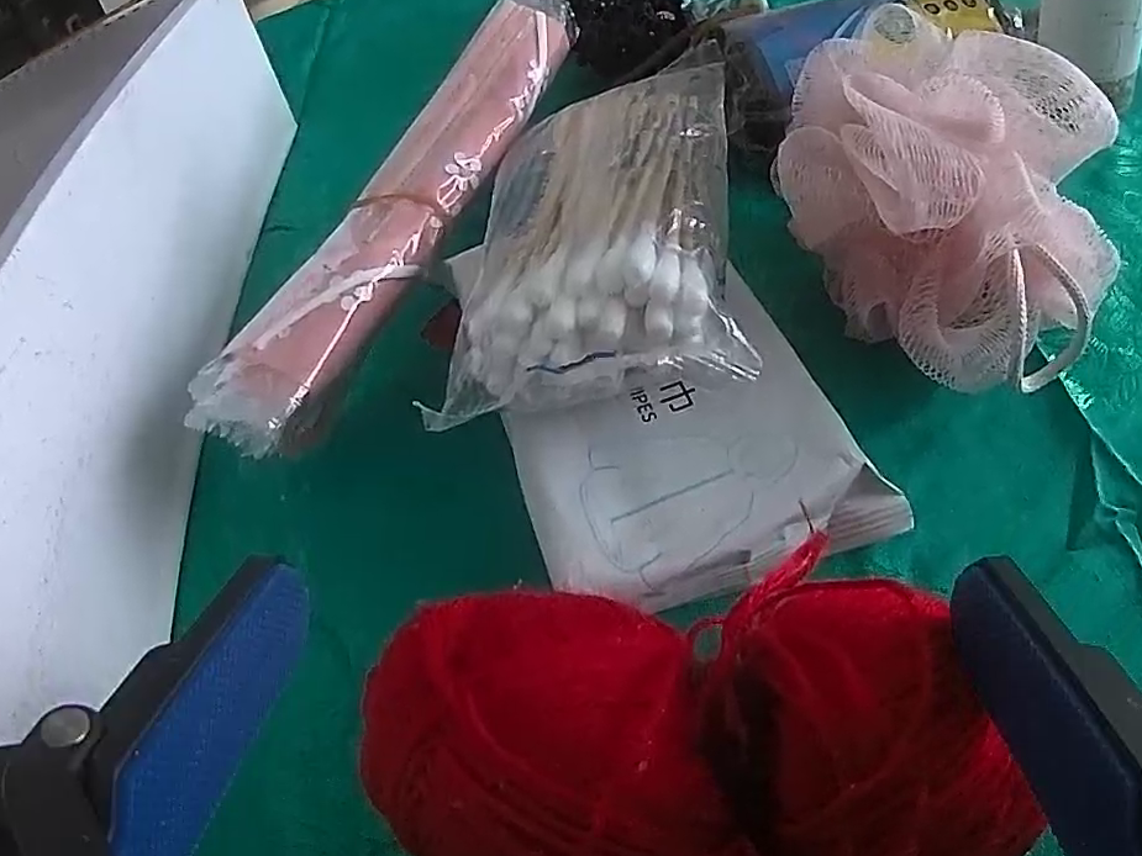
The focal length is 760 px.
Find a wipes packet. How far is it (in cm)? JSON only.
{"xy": [689, 471], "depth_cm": 16.4}
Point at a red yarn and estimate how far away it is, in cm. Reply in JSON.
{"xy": [701, 755], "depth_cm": 9.6}
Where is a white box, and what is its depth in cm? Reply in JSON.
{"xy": [35, 382], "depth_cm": 14.5}
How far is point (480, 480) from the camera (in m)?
0.196
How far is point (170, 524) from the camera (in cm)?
19.4
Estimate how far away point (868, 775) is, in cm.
8.5
